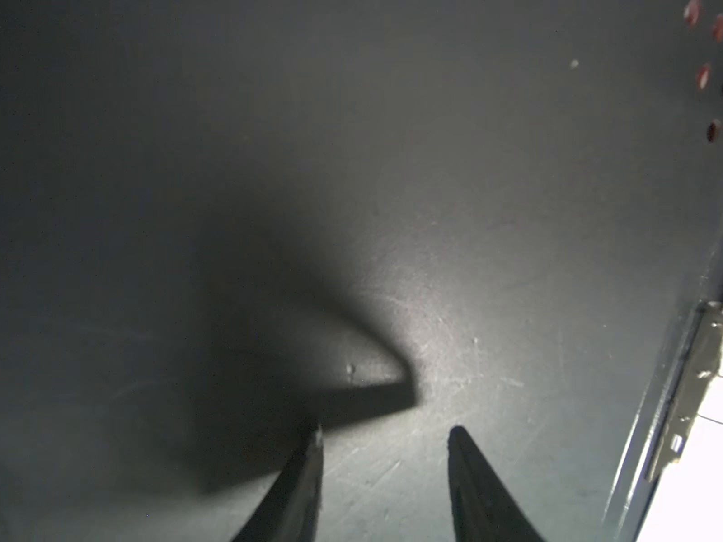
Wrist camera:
How much distance separates the camera from the folder at [419, 189]? Reply in plain English. Roughly 8.5 centimeters.
Let me know the depth of pixel [34, 376]. Reply in plain English. Around 7.3 centimeters.
Compute the depth of pixel [580, 450] in camera coordinates. Reply in plain English. Depth: 13.5 centimeters.
Which sits in front relative to the camera, pixel [209, 410] or pixel [720, 273]? Reply in plain English. It looks like pixel [209, 410] is nearer.
Give me the range from the camera to pixel [176, 80]. Reply in plain English. Depth: 6.7 centimeters.
Where along the depth axis is pixel [327, 306], counting from the camera? Reply in plain English. It's roughly 8.6 centimeters from the lens.
Find the depth of pixel [107, 362]. Reply in plain English. Pixel [107, 362] sits about 7.6 centimeters away.
